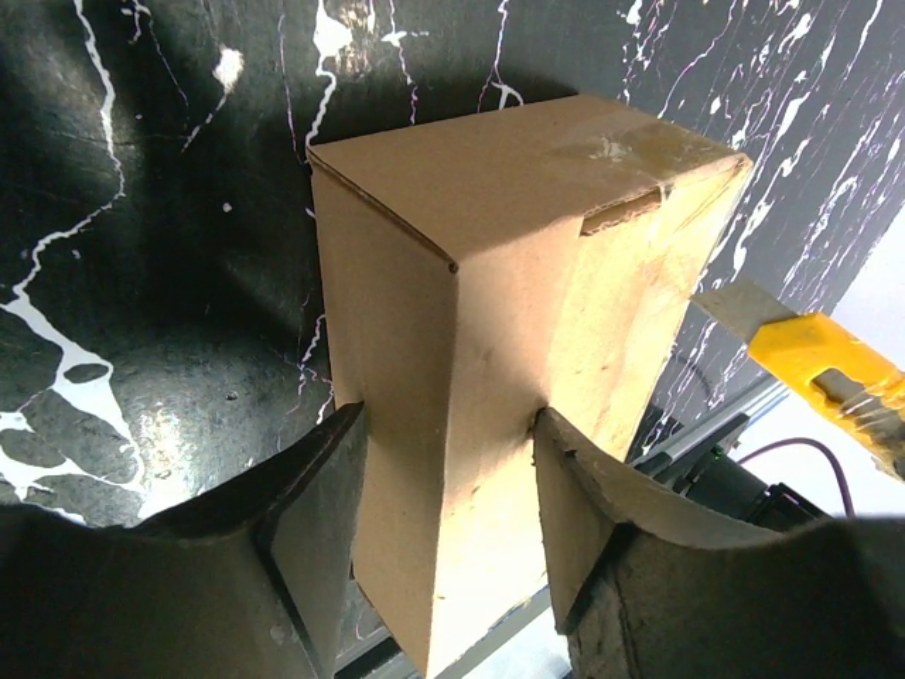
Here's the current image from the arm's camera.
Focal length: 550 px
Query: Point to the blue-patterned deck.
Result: I can't answer that: there isn't a blue-patterned deck in the photo.
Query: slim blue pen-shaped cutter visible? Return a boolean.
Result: False
